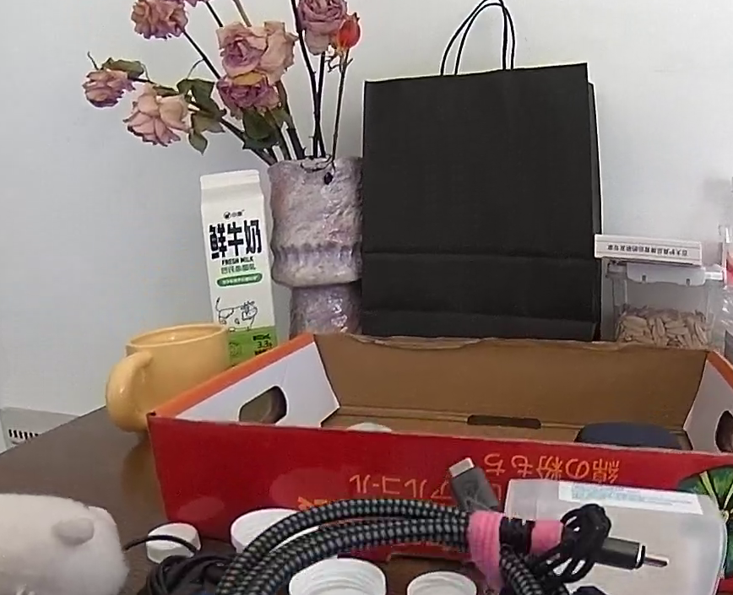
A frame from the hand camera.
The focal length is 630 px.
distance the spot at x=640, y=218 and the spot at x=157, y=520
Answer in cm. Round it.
59 cm

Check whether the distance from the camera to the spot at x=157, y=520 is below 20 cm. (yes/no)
no

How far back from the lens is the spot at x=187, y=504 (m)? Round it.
0.32 m

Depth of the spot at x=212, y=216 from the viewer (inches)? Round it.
28 in

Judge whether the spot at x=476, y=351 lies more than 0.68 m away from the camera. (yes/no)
no

